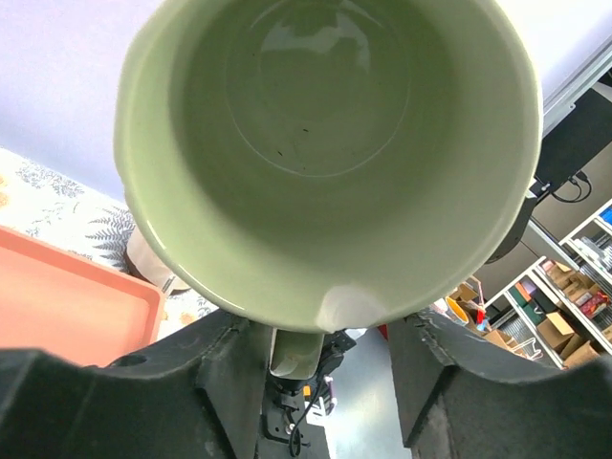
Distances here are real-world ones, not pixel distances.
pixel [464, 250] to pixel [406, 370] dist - 3.4 cm
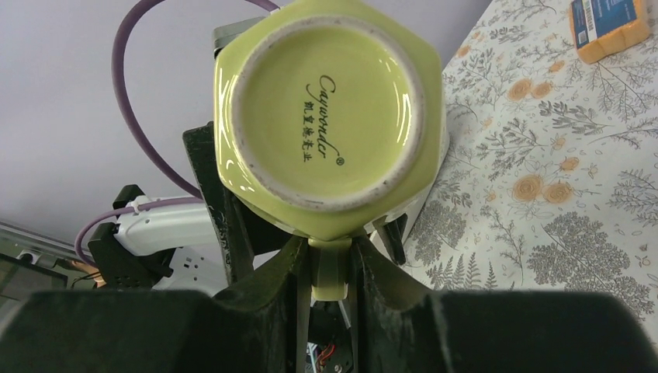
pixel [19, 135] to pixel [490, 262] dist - 88.5 cm
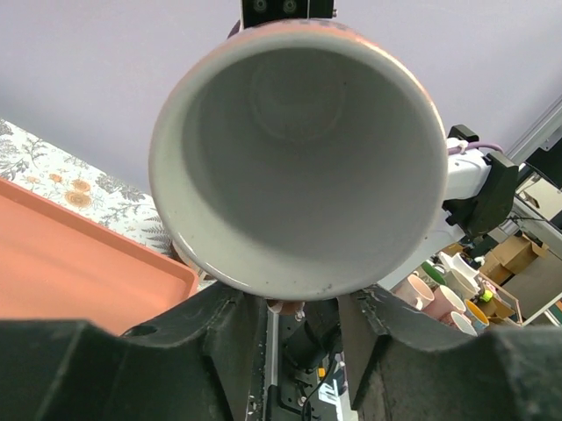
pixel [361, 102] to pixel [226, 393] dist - 8.9 cm
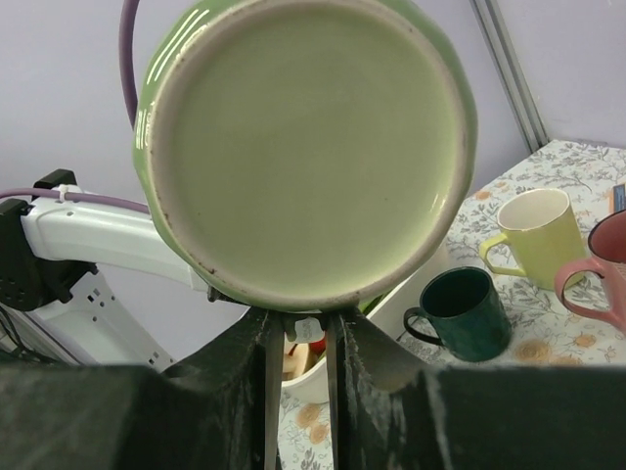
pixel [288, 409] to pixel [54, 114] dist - 60.2 cm
